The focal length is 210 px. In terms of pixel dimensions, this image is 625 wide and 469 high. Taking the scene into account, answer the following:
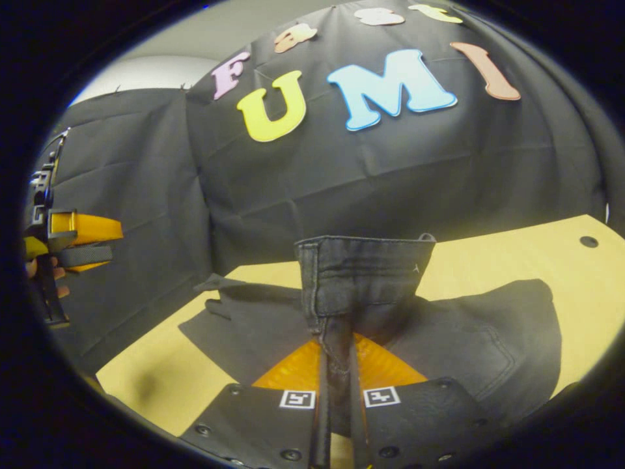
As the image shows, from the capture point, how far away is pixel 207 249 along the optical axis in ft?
3.490

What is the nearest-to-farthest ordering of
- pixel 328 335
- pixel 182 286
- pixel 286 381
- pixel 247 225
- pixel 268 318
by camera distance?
pixel 286 381
pixel 328 335
pixel 268 318
pixel 247 225
pixel 182 286

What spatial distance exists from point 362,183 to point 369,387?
0.575 metres

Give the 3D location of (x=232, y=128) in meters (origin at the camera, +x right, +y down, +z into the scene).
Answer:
(-0.358, -0.515, 0.744)

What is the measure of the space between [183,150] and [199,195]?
339mm

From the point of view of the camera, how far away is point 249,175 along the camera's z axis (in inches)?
30.53

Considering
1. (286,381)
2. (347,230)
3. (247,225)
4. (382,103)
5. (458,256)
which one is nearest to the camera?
(286,381)

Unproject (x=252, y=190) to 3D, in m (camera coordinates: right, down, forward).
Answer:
(-0.240, -0.198, 0.791)

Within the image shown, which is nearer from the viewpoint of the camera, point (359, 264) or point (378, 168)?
point (359, 264)

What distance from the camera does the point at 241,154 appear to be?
760 mm

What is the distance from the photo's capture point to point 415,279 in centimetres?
13.4

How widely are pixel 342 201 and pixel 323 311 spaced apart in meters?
0.531

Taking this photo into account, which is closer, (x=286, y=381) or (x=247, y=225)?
(x=286, y=381)

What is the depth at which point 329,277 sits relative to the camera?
124 mm

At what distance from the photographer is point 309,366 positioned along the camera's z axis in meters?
0.091

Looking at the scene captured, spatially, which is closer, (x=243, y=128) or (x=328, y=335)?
(x=328, y=335)

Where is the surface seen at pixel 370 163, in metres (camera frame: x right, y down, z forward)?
(0.158, -0.228, 0.540)

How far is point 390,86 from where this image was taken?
1.389 ft

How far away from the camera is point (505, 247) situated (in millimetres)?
274

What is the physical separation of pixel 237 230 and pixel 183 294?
63.0 centimetres

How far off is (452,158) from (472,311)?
0.451m

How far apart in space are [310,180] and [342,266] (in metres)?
0.576

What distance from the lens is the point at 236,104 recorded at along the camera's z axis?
2.300ft
